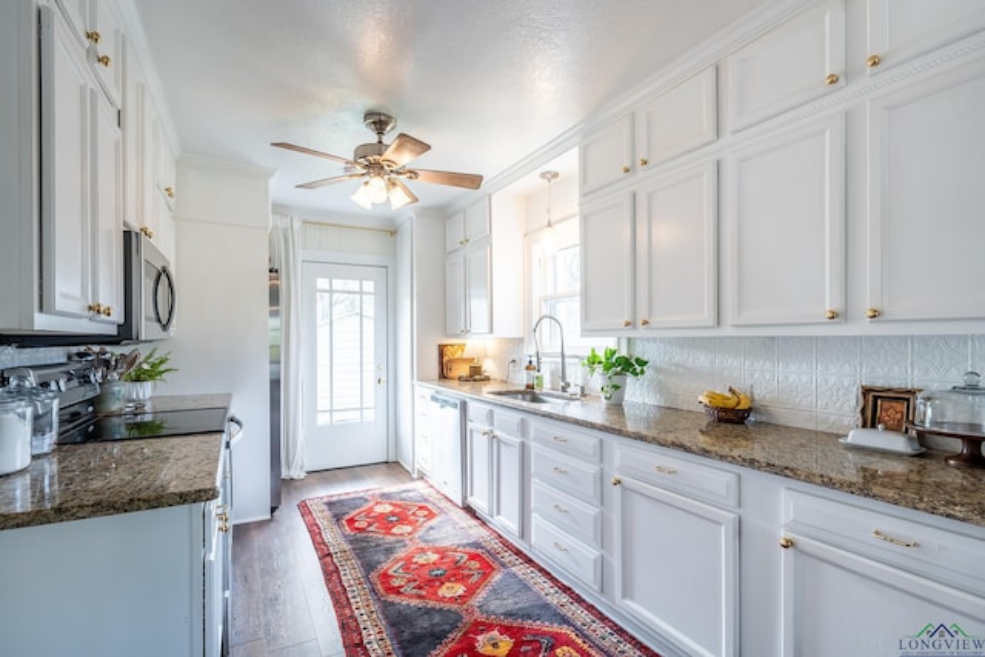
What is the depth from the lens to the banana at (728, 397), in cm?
208.6
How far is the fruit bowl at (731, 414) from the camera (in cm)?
205.7
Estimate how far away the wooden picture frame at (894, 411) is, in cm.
165.4
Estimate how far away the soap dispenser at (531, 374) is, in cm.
361.7
